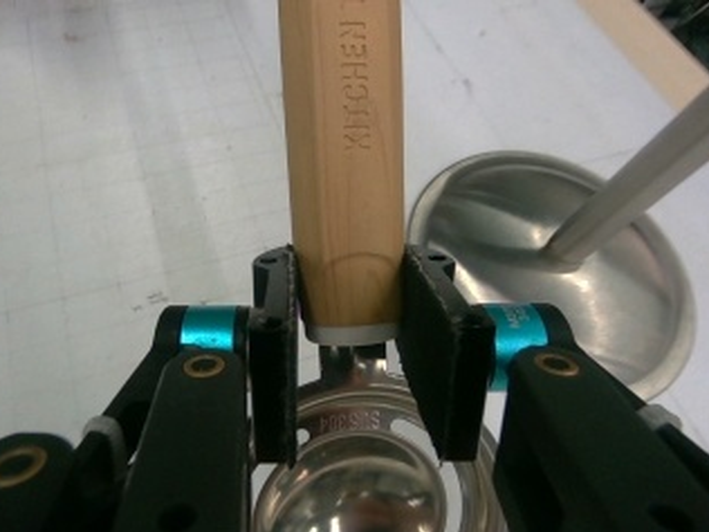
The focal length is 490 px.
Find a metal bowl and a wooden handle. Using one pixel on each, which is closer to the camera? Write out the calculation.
Metal bowl: at (494, 205), depth ≈ 25.6 cm
Wooden handle: at (339, 32), depth ≈ 8.0 cm
Compare the depths: 8.0 < 25.6
Closer: wooden handle
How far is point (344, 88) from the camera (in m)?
0.080
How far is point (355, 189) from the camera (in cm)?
8.1
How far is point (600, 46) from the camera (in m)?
0.341
